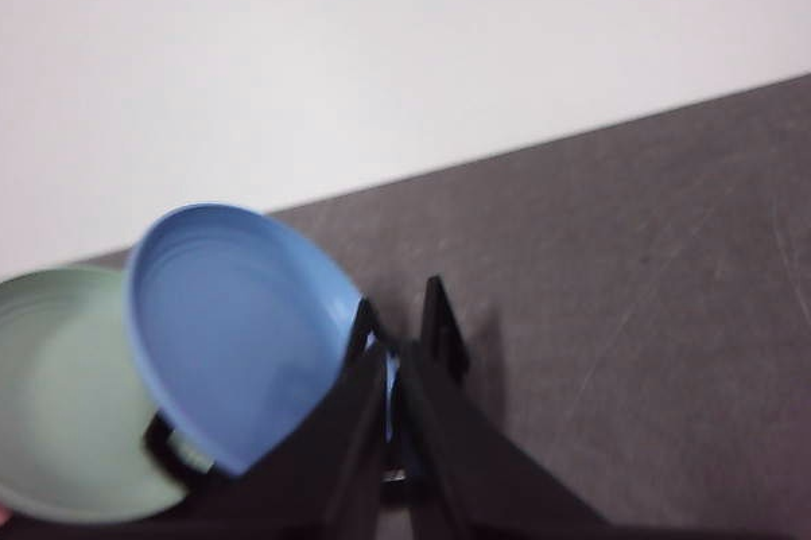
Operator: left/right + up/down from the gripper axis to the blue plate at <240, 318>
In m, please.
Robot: left 0.097 m, down 0.132 m
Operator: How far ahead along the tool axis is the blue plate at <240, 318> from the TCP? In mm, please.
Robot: roughly 237 mm
